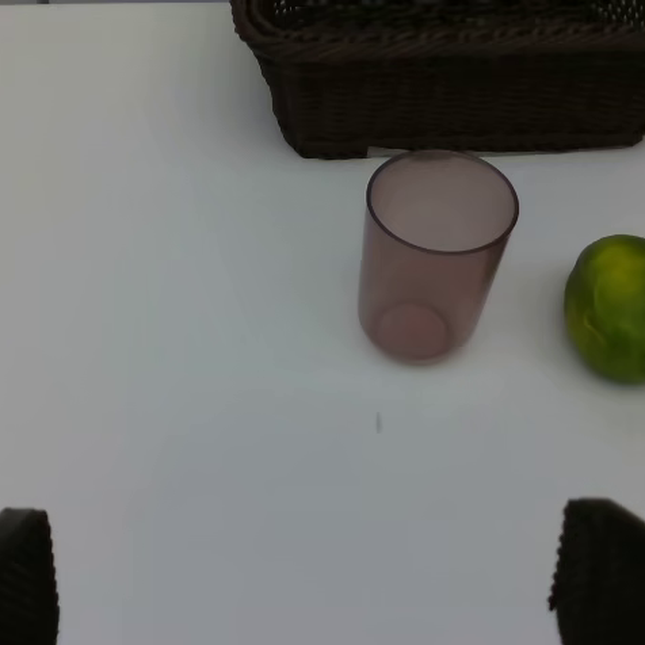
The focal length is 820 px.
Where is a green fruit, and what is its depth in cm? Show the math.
Pixel: (634, 304)
Endpoints: (634, 237), (634, 382)
Span in pixels = 382 - 237 = 145 px
Actual span ≈ 7.5 cm
Distance from the camera = focal length * actual span / span in pixels = 820 * 7.5 / 145 = 42.4 cm
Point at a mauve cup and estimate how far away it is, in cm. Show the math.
Pixel: (442, 213)
Endpoints: (430, 361), (446, 153)
Span in pixels = sqrt((446 - 430)^2 + (361 - 153)^2) = 209 px
Actual span ≈ 10.6 cm
Distance from the camera = focal length * actual span / span in pixels = 820 * 10.6 / 209 = 41.6 cm
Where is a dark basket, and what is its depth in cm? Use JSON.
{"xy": [479, 75], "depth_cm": 46.8}
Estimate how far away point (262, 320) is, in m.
0.456
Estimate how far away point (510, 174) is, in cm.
52.9
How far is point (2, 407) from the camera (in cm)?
41.9
